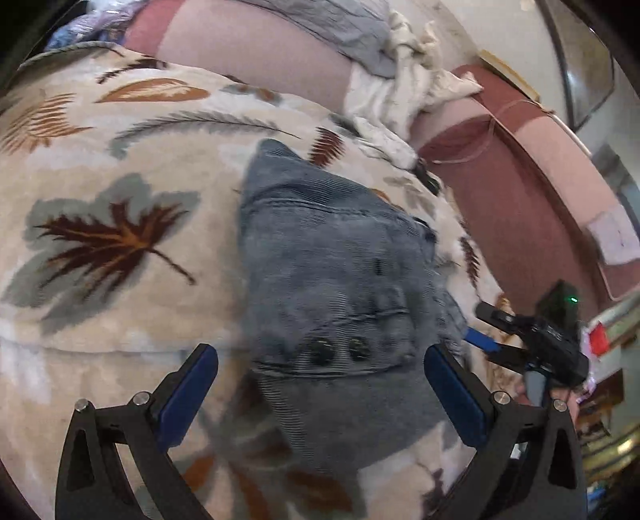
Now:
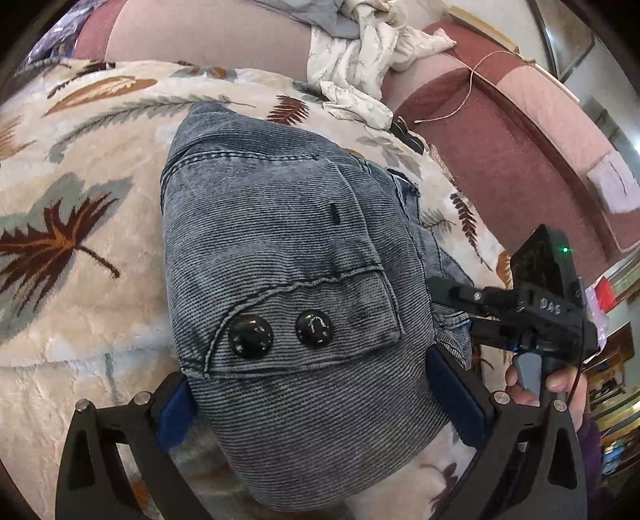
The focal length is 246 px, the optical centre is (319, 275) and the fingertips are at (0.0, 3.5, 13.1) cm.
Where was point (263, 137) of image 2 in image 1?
[325, 189]
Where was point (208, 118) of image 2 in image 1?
[281, 162]
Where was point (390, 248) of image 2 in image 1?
[413, 293]
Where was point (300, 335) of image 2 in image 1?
[351, 352]
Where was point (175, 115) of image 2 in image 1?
[233, 136]
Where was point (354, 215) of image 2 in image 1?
[391, 269]
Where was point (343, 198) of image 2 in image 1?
[385, 255]
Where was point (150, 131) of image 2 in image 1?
[212, 148]
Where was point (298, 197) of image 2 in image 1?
[354, 251]
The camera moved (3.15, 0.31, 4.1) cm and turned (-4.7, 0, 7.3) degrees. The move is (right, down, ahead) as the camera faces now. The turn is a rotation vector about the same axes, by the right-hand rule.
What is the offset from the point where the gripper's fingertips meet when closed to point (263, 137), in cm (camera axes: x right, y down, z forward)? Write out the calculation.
Same point in image 1: (325, 189)
Lens distortion: too large to triangulate
Estimated depth: about 12.2 cm
Right of the camera: about -3.2 cm
Down from the camera: about -7.9 cm
Offset = (right, down, depth) - fingertips = (-3.2, -7.9, 12.2) - (0.0, 3.5, 13.1) = (-3.2, -11.4, -0.9) cm
Would closing now pinch that exact spot? no
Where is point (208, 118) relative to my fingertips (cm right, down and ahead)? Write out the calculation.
Same point in image 1: (281, 162)
Lens distortion: too large to triangulate
Estimated depth: about 11.5 cm
Right of the camera: about -6.7 cm
Down from the camera: about -9.5 cm
Offset = (right, down, depth) - fingertips = (-6.7, -9.5, 11.5) - (0.0, 3.5, 13.1) = (-6.7, -13.0, -1.6) cm
Would closing now pinch that exact spot? no
